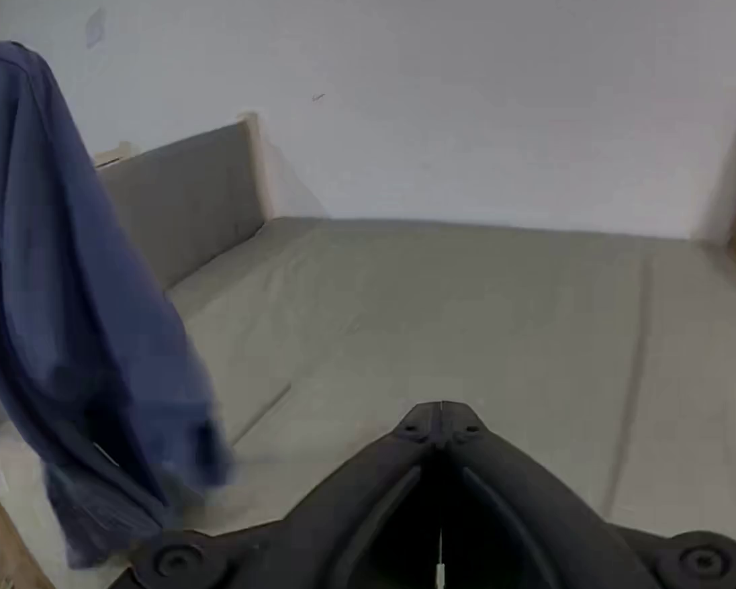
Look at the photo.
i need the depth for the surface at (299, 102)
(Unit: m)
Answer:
About 1.108 m.
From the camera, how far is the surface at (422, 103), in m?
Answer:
About 0.958 m from the camera.
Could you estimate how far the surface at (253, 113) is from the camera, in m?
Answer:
I'd say 1.198 m.
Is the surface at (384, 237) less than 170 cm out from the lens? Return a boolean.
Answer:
True
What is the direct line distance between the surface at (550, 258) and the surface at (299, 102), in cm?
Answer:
Somewhere around 89.2 cm.
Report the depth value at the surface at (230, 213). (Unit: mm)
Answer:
About 1165 mm.
